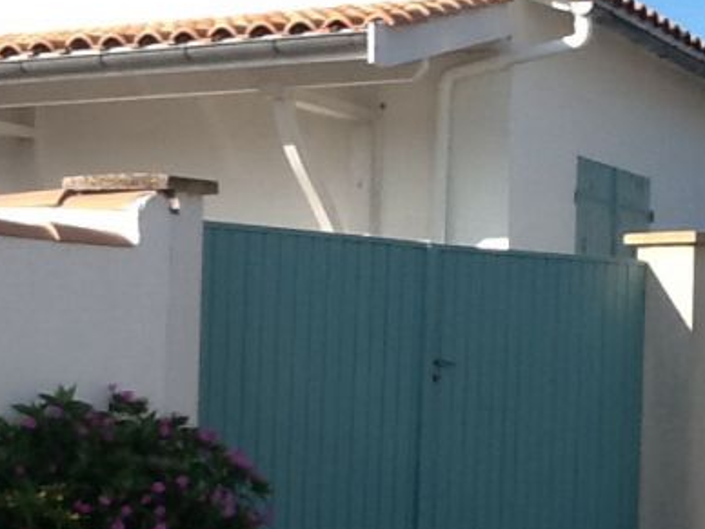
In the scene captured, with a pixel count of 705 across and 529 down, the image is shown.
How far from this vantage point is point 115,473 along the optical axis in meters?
5.64

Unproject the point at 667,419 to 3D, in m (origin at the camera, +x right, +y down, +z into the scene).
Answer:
(1.92, 0.94, 8.97)

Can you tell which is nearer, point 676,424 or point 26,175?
point 676,424

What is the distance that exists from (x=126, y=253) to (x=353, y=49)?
9.11 ft

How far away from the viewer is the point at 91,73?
9.50 meters

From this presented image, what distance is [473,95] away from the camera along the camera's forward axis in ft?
32.6

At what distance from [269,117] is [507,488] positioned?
11.0 feet

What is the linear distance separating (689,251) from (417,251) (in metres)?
2.02

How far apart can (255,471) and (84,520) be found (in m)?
1.37

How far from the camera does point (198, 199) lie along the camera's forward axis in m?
6.72

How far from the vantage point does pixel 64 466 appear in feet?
18.5

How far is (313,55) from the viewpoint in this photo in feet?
29.0

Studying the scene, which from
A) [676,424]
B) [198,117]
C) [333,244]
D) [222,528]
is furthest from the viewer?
[198,117]

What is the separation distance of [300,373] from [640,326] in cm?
269

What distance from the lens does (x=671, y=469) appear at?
894cm

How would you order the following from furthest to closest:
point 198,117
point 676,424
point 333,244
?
point 198,117, point 676,424, point 333,244

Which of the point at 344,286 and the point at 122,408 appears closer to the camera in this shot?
the point at 122,408

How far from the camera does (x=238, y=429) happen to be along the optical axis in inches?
278

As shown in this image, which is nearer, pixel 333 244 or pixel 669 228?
pixel 333 244

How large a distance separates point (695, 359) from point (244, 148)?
11.4 feet

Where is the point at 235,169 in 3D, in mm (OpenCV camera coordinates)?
(-822, -661, 10443)

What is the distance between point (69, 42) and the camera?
372 inches

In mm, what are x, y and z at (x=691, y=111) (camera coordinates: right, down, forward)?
(2859, -1284, 12578)
